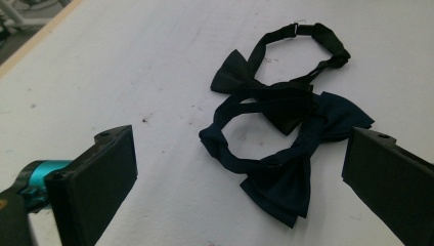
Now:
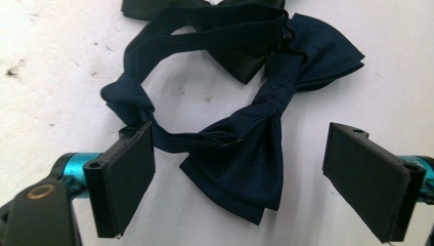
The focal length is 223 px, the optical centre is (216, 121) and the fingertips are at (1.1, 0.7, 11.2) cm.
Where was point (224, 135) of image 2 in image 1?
[271, 162]
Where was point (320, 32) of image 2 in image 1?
[340, 104]
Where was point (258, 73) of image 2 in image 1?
[296, 128]
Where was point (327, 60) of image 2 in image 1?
[344, 122]
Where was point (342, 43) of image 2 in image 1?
[356, 112]
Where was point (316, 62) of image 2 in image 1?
[337, 123]
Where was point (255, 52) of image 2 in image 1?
[294, 115]
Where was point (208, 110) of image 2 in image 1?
[261, 150]
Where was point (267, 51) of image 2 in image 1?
[302, 115]
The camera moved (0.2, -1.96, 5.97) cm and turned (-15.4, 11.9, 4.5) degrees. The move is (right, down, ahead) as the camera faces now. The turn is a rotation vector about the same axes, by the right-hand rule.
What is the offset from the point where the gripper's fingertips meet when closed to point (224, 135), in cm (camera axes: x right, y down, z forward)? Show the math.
Same point in image 1: (271, 162)
Lens distortion: small
Without the rotation = (271, 162) rotated by (15.4, -11.9, -4.5) degrees = (224, 99)
Parallax in y = 99 - 135 = -36 px
Pixels from centre = 99 - 121 = -22 px
Depth = (focal length * move down - pixels from centre * move ahead) / parallax = (223 * (-1.96) - (-22) * 5.97) / (-36) = (-437.08 - (-131.34)) / (-36) = -305.74 / (-36) = 8.5 cm
Right of the camera = (x - centre x) * depth / focal length = (224 - 216) * 8.5 / 223 = 0.3 cm
Down from the camera = (y - centre y) * depth / focal length = (135 - 121) * 8.5 / 223 = 0.5 cm
Offset = (right, down, depth) - fingertips = (0.3, 0.5, 8.5) - (1.1, 0.7, 11.2) = (-0.8, -0.2, -2.7) cm
Between the fingers? maybe
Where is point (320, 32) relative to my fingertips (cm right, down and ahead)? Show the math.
Same point in image 1: (340, 104)
Lens distortion: small
Without the rotation = (340, 104) rotated by (15.4, -11.9, -4.5) degrees = (286, 37)
Parallax in x = 286 - 320 = -34 px
Pixels from centre = 286 - 216 = 70 px
Depth = (focal length * move right - pixels from centre * move ahead) / parallax = (223 * 0.2 - 70 * 5.97) / (-34) = (44.6 - 417.9) / (-34) = -373.3 / (-34) = 11.0 cm
Right of the camera = (x - centre x) * depth / focal length = (320 - 216) * 11.0 / 223 = 5.1 cm
Down from the camera = (y - centre y) * depth / focal length = (32 - 121) * 11.0 / 223 = -4.4 cm
Offset = (right, down, depth) - fingertips = (5.1, -4.4, 11.0) - (1.1, 0.7, 11.2) = (4.0, -5.1, -0.2) cm
Between the fingers? no
